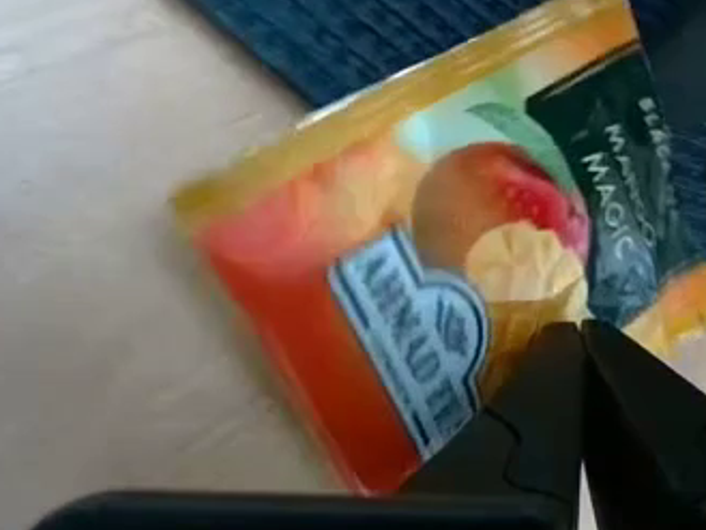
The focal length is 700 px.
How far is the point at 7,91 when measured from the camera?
0.083 meters

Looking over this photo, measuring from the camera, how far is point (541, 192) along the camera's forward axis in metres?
0.101

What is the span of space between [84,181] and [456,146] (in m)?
0.047

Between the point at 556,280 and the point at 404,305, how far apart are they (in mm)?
25

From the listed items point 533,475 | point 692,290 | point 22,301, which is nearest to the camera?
point 533,475

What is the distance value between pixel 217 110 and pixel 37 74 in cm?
1.9

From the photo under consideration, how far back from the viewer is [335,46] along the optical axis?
9.7cm

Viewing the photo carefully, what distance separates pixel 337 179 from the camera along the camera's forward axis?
0.303 feet

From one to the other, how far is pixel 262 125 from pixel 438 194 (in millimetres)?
25

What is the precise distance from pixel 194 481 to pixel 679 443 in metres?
0.055

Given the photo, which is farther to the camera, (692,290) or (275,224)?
(692,290)

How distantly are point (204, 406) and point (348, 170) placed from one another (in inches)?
1.34

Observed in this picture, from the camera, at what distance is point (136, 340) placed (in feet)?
0.284

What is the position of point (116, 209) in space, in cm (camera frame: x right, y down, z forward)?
(-2.6, -0.7, 8.7)

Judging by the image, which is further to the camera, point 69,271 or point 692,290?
point 692,290

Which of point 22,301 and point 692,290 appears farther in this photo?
point 692,290

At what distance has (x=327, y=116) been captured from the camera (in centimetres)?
9.2

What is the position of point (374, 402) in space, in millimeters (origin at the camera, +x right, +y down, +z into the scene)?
(3, 18, 93)

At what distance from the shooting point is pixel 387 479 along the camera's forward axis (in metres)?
0.094

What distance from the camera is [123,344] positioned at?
8.6 cm

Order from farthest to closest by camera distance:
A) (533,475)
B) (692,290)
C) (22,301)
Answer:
(692,290) → (22,301) → (533,475)

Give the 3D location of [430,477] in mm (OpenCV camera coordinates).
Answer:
(7, 19, 62)

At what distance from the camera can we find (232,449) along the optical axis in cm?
9.0
